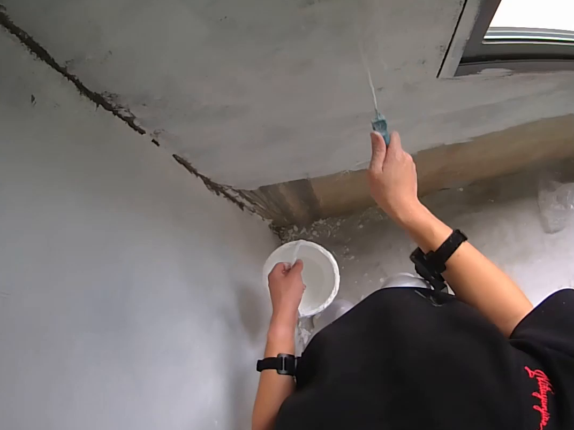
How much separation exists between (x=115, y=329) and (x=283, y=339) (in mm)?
275

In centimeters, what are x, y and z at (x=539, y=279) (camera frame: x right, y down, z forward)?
(126.1, 32.1, 127.8)

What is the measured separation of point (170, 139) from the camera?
23.81 inches

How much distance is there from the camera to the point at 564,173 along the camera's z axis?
4.292 feet

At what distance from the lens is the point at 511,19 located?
55.5 cm

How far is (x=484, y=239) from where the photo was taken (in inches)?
50.10

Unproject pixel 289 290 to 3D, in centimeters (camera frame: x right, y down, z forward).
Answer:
(0.2, 13.3, 57.1)

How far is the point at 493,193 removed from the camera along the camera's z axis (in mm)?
1433

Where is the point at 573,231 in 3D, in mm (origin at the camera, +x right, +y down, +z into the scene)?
(1574, 79, 1311)

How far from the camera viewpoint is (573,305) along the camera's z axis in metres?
0.25

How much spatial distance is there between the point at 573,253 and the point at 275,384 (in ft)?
5.86

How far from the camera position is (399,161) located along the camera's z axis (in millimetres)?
459

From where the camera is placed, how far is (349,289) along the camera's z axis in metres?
1.50

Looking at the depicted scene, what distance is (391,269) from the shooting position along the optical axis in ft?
5.07
